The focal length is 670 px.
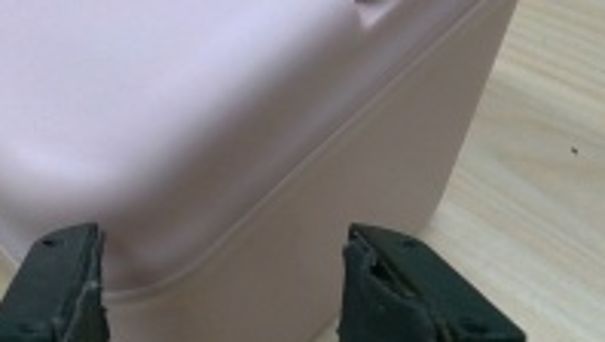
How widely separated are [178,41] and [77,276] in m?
0.055

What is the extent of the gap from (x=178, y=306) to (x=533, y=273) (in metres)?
0.170

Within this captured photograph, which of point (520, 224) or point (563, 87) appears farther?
point (563, 87)

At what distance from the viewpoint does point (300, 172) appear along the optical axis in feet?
0.417

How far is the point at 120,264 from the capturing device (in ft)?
0.352

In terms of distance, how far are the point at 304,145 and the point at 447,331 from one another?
66 mm

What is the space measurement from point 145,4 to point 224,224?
1.72 inches

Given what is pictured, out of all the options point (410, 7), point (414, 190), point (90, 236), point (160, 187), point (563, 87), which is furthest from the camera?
point (563, 87)

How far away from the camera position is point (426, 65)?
0.501ft

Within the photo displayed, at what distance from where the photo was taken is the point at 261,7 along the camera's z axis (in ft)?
0.404

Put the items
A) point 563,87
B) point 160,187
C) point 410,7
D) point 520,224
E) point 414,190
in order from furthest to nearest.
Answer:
point 563,87
point 520,224
point 414,190
point 410,7
point 160,187

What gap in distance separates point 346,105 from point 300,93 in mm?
14

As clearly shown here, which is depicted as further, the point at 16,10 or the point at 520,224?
the point at 520,224

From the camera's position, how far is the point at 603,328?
252 millimetres

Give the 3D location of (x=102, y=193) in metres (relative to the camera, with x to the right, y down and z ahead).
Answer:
(-0.032, 0.003, 0.102)

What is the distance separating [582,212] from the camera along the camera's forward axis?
0.280 m

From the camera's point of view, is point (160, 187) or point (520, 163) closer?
point (160, 187)

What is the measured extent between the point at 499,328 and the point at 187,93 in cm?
6.3

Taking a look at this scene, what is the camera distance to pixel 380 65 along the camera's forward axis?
0.143m

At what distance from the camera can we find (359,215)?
0.625ft

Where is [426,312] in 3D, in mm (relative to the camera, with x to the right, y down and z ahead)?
(14, 16, 78)

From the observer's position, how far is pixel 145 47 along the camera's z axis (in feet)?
0.387

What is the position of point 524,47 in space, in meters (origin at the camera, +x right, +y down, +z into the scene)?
(0.097, -0.055, 0.333)
